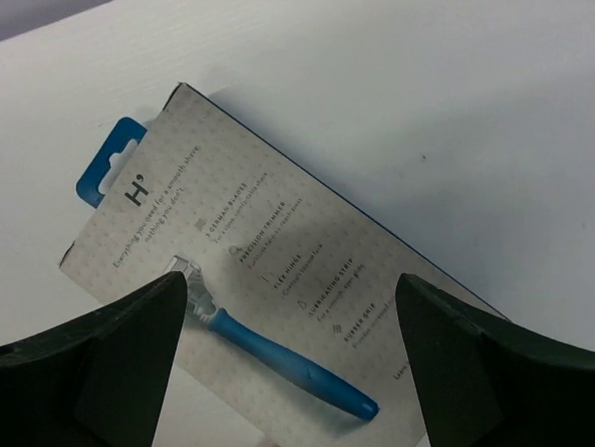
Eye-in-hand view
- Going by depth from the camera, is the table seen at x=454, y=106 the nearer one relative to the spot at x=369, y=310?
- No
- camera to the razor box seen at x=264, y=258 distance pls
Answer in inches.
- Approximately 7.1 inches
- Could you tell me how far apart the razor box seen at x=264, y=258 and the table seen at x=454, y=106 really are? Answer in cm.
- Approximately 12.5 centimetres
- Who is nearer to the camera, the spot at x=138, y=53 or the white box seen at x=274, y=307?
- The white box seen at x=274, y=307
